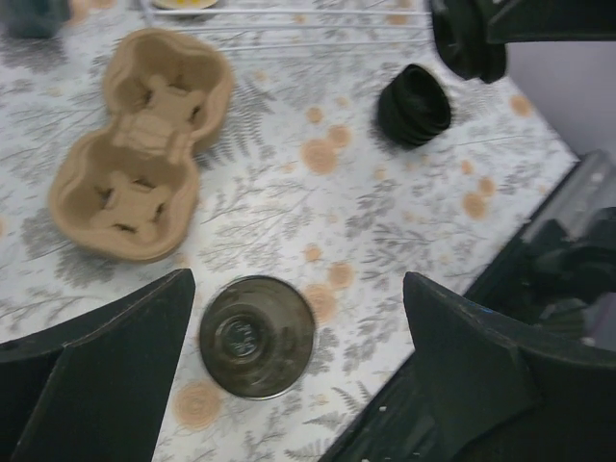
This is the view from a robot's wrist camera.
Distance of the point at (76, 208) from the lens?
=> 0.302 metres
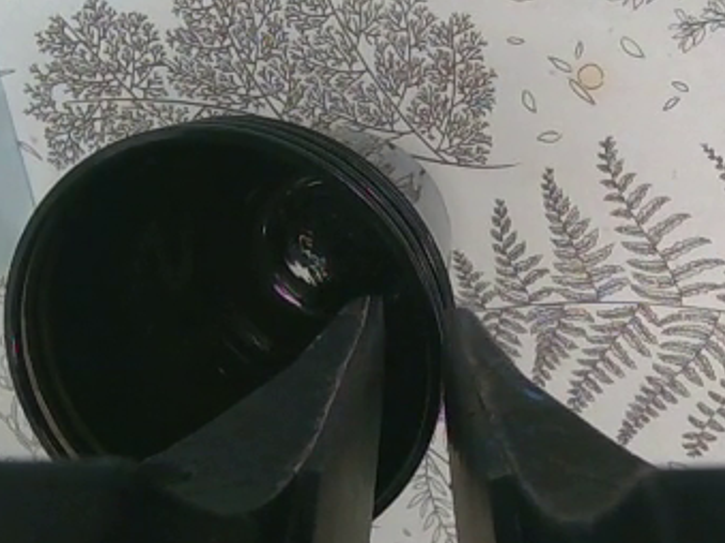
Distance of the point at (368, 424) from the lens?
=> 0.129 metres
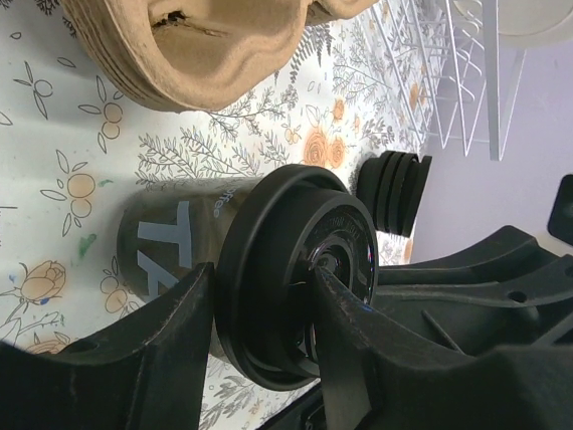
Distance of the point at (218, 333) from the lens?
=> 0.132 metres
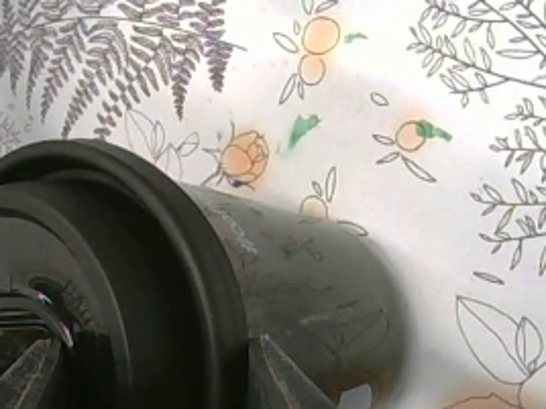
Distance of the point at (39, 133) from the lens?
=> 0.328 metres
